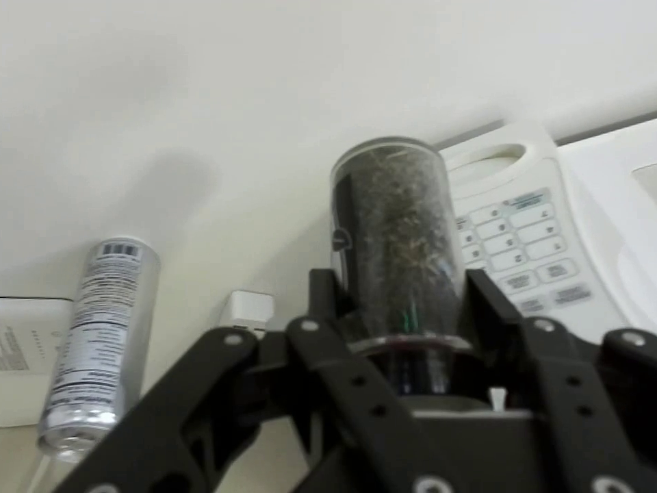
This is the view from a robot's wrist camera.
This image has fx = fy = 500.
> How far into the scene is the herb-filled spice bottle at pixel (397,229), counting from the camera? In inches, please. Return JSON.
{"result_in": 6}
> Compare the microwave at pixel (551,229) with the spot at pixel (321,141): which one is closer to the camera? Return JSON.
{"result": "microwave at pixel (551,229)"}
> How far off is the spot at pixel (174,188) from whoever took this picture? In inches, please. Return JSON.
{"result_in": 14}
> Which is the more faraway one, the spot at pixel (564,368) or the spot at pixel (33,417)? Return JSON.
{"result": "spot at pixel (33,417)"}
> The herb-filled spice bottle at pixel (397,229) and the spot at pixel (579,103): distance? In inches, please. Return JSON.
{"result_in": 11}
